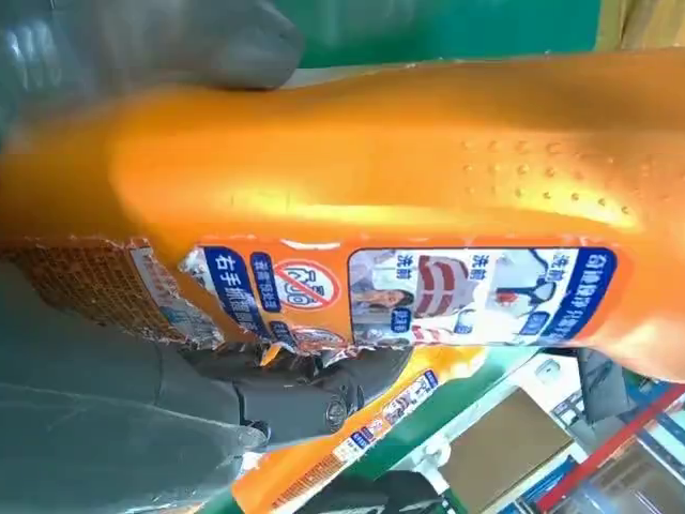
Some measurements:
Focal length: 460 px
The point at (606, 28) and the point at (360, 54) differ in depth, and the closer of them is the point at (360, 54).
In the real scene, the point at (397, 41) and the point at (360, 54) are separated by 0.9 inches, point to point.
The point at (397, 41) is at a depth of 9.2 inches.
The estimated depth of the point at (364, 57) from the camera is 8.9 inches.
